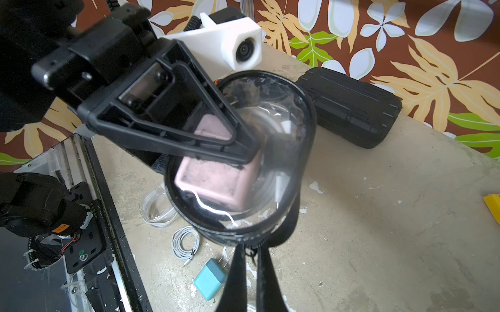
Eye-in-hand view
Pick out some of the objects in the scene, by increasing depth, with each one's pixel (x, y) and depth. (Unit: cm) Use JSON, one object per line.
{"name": "blue power adapter", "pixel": [211, 278], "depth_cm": 30.1}
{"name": "coiled white cable", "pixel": [181, 253], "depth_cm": 34.6}

